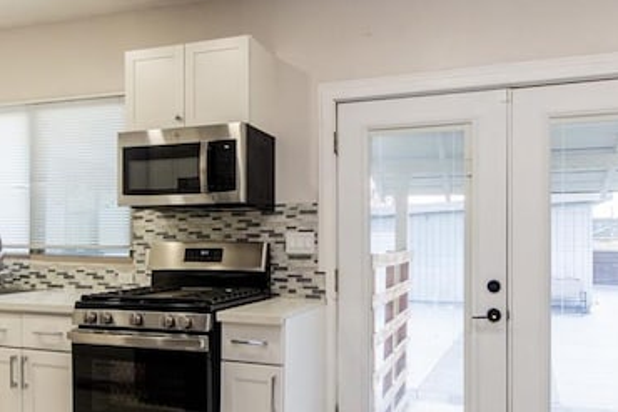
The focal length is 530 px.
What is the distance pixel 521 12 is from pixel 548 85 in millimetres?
380

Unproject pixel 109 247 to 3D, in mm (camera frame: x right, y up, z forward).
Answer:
(-1250, -268, 3356)

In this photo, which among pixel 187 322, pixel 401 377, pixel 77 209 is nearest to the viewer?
pixel 187 322

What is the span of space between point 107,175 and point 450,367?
2.36 meters

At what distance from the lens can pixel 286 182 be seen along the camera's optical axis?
2.95m

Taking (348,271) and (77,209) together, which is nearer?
(348,271)

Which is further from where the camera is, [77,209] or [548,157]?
[77,209]

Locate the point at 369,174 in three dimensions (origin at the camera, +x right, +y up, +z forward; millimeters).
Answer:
(326, 164, 2824)

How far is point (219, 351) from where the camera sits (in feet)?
7.64

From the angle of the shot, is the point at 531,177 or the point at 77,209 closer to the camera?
the point at 531,177

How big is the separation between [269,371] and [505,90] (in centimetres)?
172

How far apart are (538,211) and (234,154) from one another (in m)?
1.48

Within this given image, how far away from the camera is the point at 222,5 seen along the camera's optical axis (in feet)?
10.3

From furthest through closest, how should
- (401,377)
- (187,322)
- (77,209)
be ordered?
(77,209) → (401,377) → (187,322)

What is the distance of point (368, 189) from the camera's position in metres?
2.81

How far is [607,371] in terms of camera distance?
239cm

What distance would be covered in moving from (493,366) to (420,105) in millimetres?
1351

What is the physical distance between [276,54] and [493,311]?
5.90 feet

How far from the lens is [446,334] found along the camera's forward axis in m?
2.65

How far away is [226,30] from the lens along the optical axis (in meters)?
3.14

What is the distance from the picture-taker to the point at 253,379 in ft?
7.49

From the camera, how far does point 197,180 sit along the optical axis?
2.69m

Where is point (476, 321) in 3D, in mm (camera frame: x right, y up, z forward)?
(835, -574, 2593)
